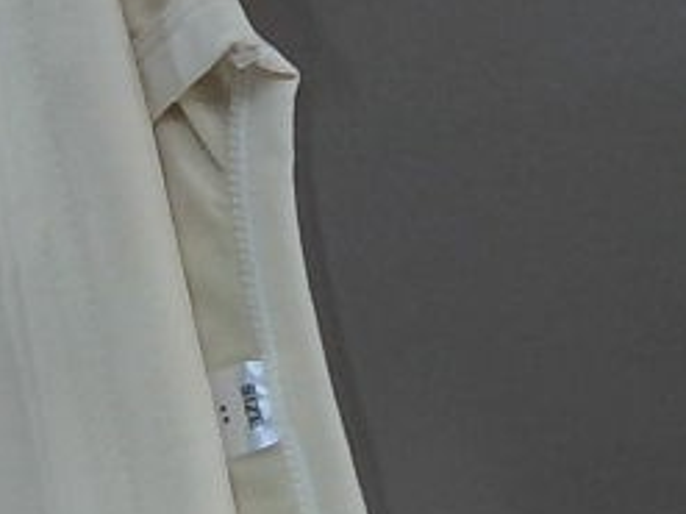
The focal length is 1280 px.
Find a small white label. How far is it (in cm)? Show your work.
Position in the image: (240, 387)
Edges: (235, 366), (252, 450)
Span in pixels = sqrt((252 - 235)**2 + (450 - 366)**2) = 86 px
Physical span ~ 2.0 cm
Distance from the camera = focal length * physical span / span in pixels = 1280 * 2.0 / 86 = 29.8 cm
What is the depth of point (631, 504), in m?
0.27
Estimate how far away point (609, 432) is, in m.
0.27
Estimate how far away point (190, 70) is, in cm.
29.5
